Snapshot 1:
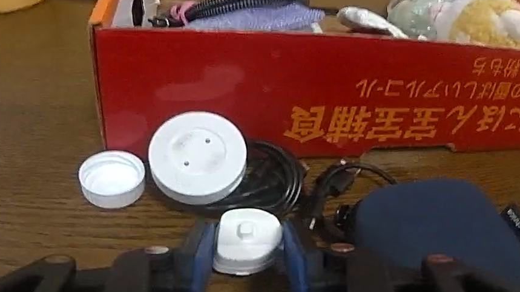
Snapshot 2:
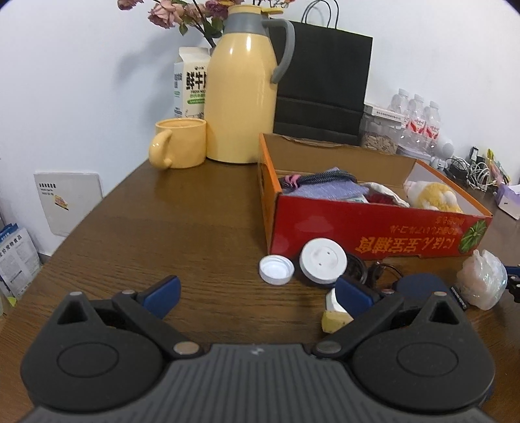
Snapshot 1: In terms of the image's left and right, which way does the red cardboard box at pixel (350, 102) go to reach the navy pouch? Right.
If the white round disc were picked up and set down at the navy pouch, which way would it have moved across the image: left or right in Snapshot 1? Right.
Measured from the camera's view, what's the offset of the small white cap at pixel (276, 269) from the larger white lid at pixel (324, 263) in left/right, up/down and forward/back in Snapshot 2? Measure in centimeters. Left 3.9 centimetres; down 0.7 centimetres; forward 1.2 centimetres.
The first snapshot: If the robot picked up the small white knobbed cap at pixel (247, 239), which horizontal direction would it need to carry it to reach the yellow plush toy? Right.
